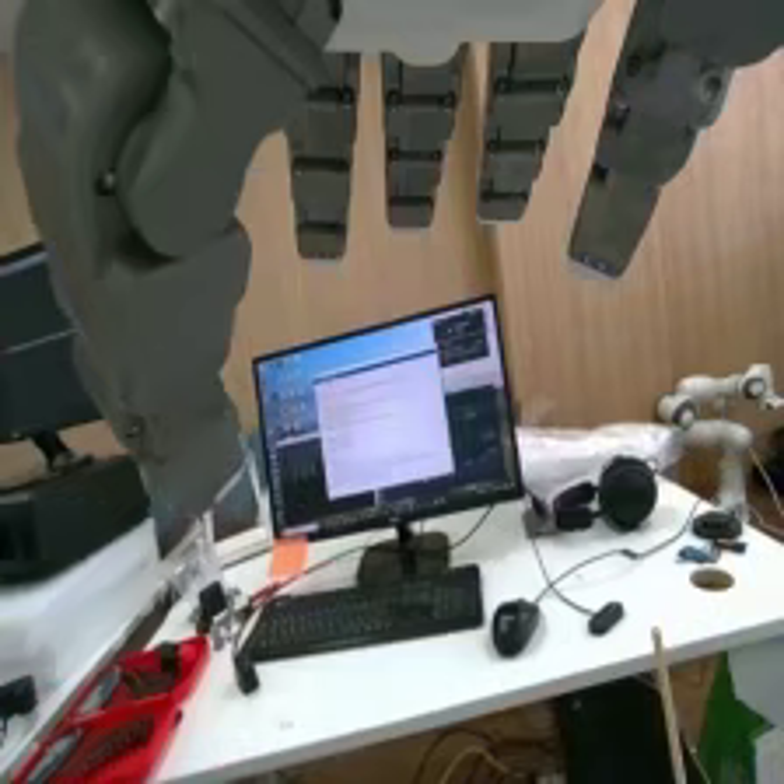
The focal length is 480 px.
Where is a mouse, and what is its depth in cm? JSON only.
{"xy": [516, 624], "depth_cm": 72.2}
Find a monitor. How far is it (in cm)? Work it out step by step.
Location: (411, 421)
Opposite edges: (265, 446), (508, 410)
Size in the image = √((508 − 265)² + (446 − 410)²) = 246 px
Physical size ≈ 52.4 cm
Distance = focal length × physical size ÷ size in the image = 480 × 52.4 ÷ 246 = 102.2 cm
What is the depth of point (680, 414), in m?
2.359
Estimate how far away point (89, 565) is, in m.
1.029
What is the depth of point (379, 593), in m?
0.922
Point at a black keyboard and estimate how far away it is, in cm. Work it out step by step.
Location: (288, 628)
Opposite edges: (251, 635), (482, 595)
Size in the image = √((482 − 251)² + (635 − 595)²) = 234 px
Physical size ≈ 43.1 cm
Distance = focal length × physical size ÷ size in the image = 480 × 43.1 ÷ 234 = 88.4 cm
